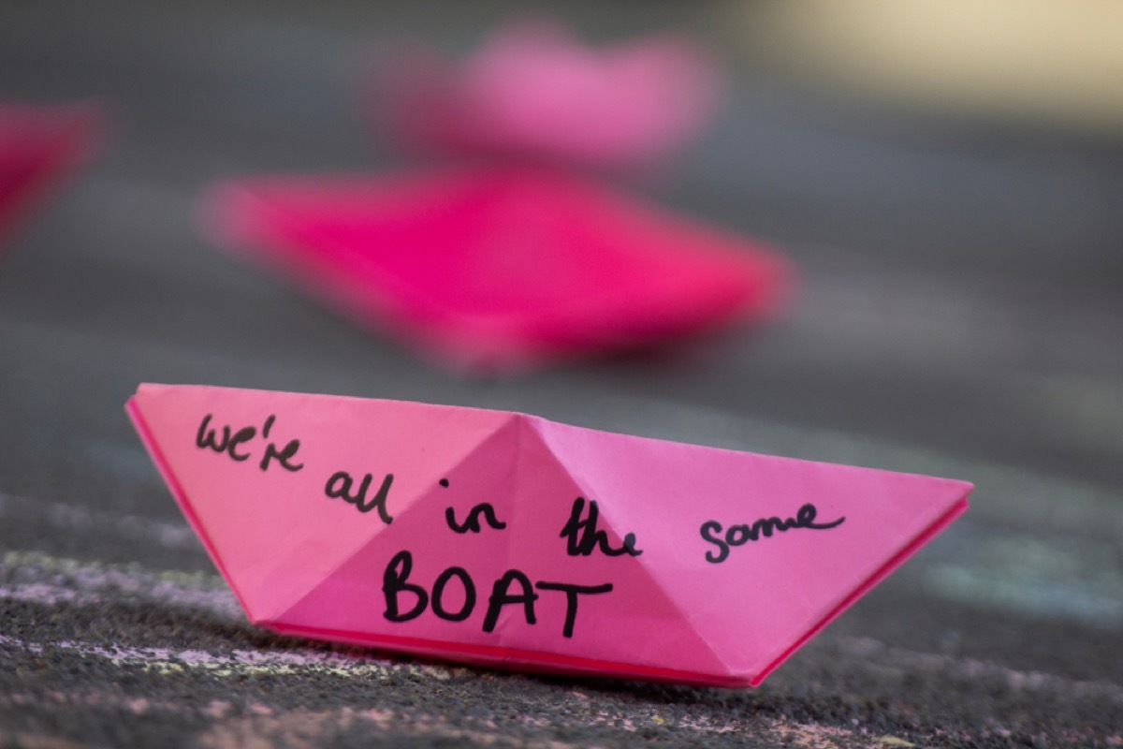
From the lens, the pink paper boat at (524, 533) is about 394 millimeters away.
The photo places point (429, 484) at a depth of 394 millimeters.
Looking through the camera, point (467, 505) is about 394 millimeters away.
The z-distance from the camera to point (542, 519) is 393 millimeters.
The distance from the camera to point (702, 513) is 402 millimeters.
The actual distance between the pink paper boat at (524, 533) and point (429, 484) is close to 24 millimeters.
